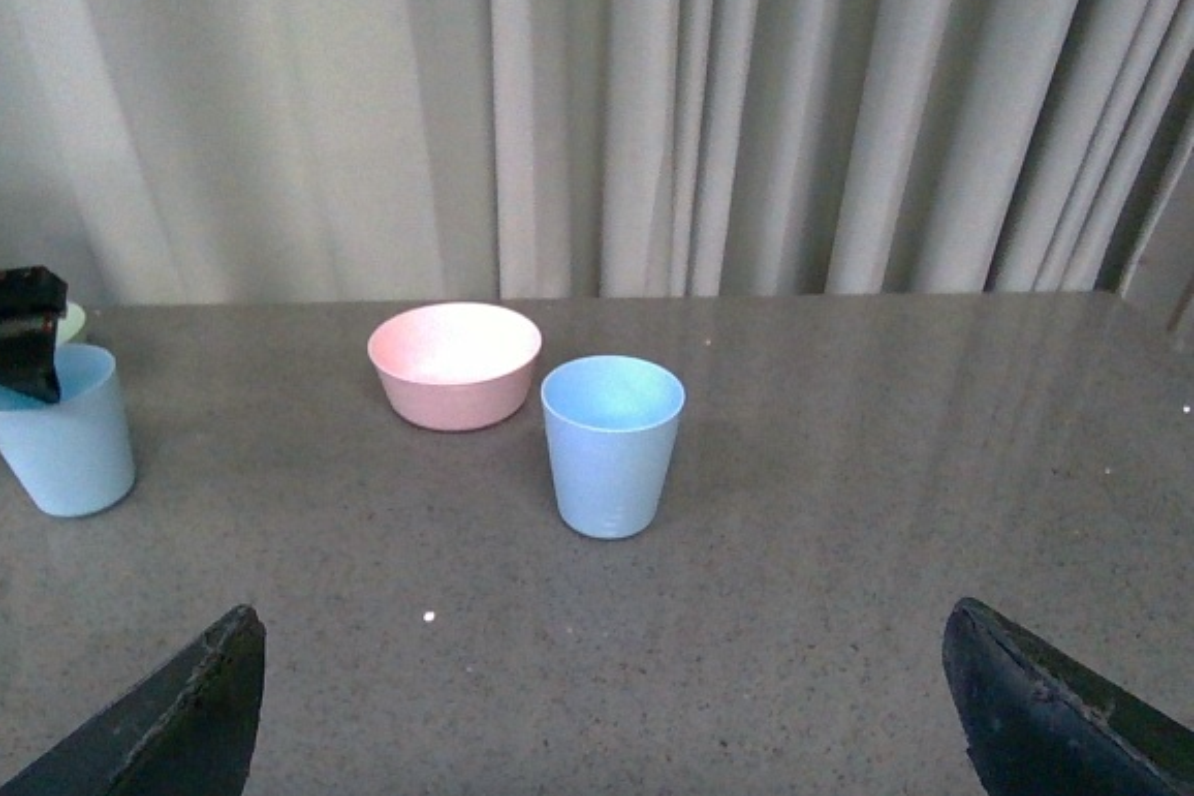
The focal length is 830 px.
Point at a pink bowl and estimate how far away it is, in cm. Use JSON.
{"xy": [453, 362], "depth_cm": 63.1}
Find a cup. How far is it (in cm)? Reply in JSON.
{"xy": [612, 408], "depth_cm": 48.4}
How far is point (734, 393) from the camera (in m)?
0.606
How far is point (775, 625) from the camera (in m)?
0.413
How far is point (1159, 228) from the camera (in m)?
0.689
